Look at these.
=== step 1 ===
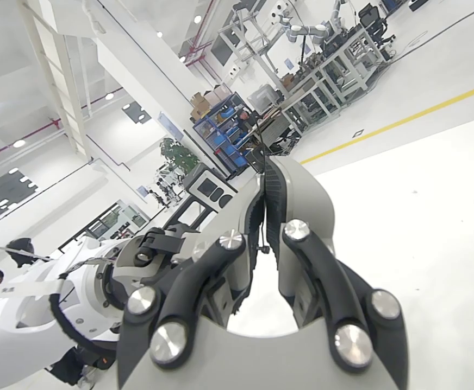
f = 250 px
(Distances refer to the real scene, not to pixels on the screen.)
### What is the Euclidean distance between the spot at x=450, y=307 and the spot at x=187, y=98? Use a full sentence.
As the crow flies, the spot at x=450, y=307 to the spot at x=187, y=98 is 4.779 metres.

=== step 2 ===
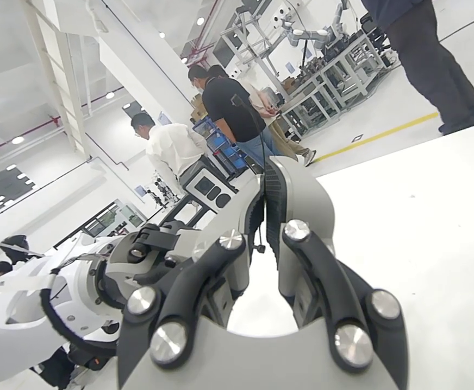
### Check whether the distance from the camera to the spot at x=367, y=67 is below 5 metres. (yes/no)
Yes

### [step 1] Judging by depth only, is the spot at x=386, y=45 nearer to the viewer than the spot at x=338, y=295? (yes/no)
No

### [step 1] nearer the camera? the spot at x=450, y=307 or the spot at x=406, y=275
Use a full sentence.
The spot at x=450, y=307 and the spot at x=406, y=275 differ in depth, and the closer of them is the spot at x=450, y=307.

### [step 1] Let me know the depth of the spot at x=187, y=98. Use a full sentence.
From where the picture was taken, the spot at x=187, y=98 is about 4.457 metres away.

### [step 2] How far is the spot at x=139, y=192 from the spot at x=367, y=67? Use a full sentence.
Going straight from the spot at x=139, y=192 to the spot at x=367, y=67 covers 6.035 metres.

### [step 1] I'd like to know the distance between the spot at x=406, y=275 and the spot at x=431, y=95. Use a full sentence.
distance from the spot at x=406, y=275 to the spot at x=431, y=95 is roughly 2.486 metres

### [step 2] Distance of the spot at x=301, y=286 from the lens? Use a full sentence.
Looking through the camera, the spot at x=301, y=286 is about 0.088 metres away.

